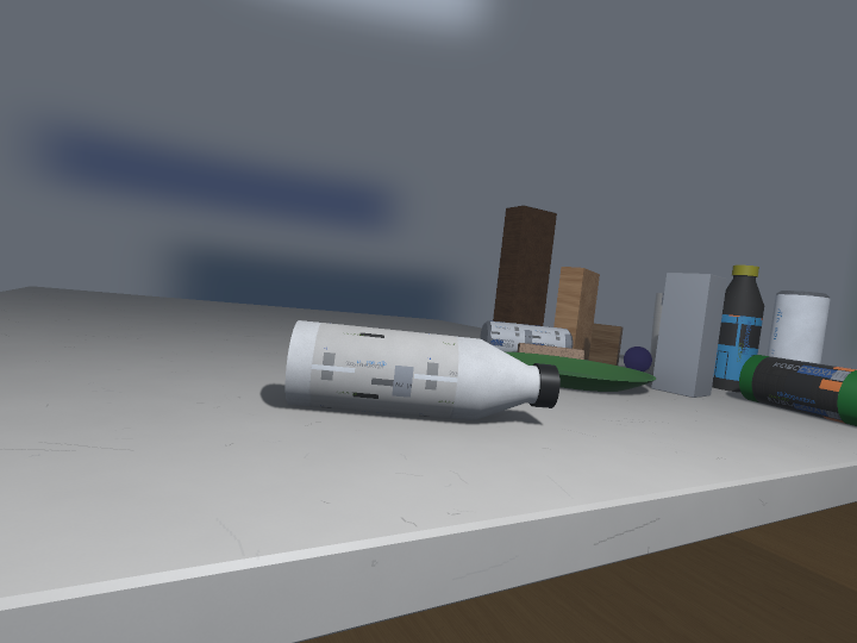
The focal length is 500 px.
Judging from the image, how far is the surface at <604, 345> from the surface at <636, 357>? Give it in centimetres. 6.5
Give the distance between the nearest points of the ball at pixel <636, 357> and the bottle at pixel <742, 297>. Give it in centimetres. 7.4
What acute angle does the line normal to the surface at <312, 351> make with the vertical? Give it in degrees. 65
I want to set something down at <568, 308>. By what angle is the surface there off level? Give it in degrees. 90
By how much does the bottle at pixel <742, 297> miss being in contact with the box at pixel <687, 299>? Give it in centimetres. 8.7
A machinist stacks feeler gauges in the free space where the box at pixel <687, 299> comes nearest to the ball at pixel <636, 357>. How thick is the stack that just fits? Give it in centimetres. 10.6
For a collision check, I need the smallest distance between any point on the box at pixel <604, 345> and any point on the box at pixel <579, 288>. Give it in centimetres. 2.1
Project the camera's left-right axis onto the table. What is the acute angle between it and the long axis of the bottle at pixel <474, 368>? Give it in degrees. 5
